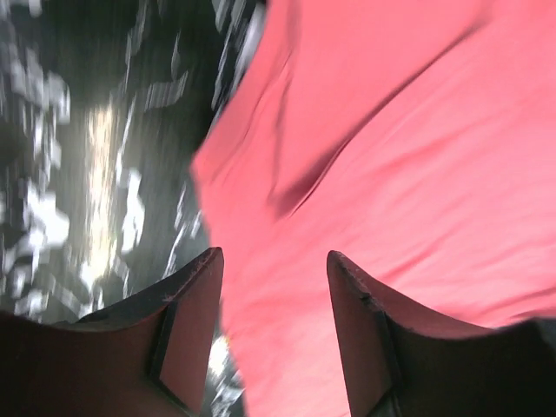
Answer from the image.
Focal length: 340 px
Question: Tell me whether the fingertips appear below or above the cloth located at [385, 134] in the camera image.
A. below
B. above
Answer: A. below

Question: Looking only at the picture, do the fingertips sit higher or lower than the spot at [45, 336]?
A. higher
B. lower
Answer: A. higher

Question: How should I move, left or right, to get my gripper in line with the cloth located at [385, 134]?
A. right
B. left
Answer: A. right

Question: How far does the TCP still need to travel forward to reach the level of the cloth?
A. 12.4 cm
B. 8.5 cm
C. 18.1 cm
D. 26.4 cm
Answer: A. 12.4 cm

